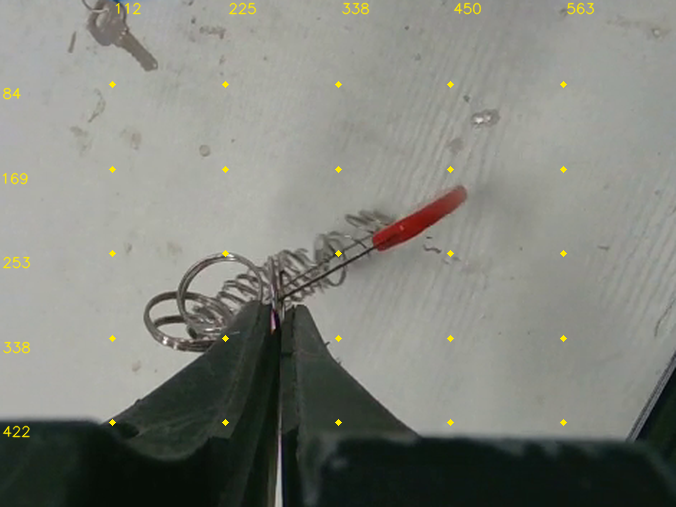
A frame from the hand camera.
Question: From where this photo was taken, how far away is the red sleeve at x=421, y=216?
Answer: About 0.290 metres.

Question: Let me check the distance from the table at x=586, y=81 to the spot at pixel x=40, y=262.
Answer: It comes to 0.323 metres.

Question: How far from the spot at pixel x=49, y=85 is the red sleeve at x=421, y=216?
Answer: About 0.237 metres.

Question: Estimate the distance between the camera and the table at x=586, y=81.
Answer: Somewhere near 0.259 metres.

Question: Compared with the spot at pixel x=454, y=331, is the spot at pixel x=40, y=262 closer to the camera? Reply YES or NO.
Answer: NO

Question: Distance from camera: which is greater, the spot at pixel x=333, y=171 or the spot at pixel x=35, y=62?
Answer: It's the spot at pixel x=35, y=62.

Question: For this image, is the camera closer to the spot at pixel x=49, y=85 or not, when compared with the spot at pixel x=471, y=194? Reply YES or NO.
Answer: NO

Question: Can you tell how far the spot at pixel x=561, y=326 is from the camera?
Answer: Roughly 0.276 metres.

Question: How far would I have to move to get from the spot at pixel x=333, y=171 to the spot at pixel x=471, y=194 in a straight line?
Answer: Estimated: 0.067 metres.

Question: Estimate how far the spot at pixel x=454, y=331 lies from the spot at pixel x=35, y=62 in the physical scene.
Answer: They're about 0.288 metres apart.

